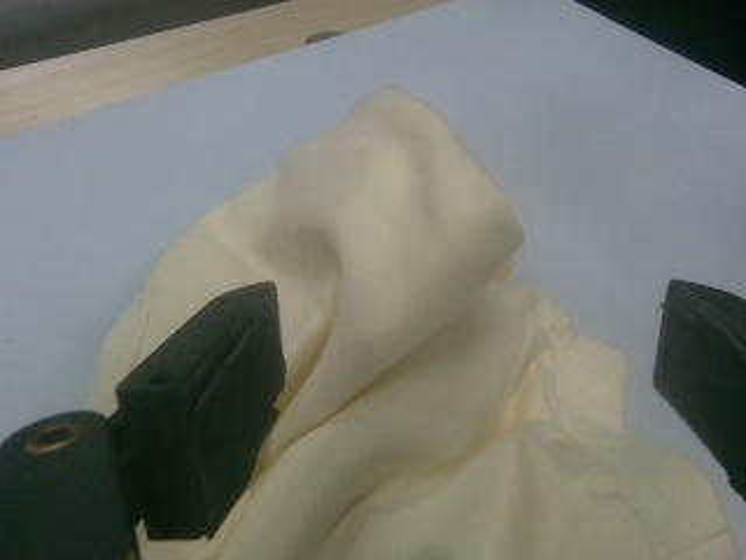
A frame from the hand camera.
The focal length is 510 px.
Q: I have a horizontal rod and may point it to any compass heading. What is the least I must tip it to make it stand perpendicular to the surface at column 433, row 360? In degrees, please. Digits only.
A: 70
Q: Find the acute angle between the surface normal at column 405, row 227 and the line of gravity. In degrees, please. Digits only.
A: 31
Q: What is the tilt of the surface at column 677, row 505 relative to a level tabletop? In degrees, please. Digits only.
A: 1
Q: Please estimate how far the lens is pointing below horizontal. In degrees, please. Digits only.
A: 52
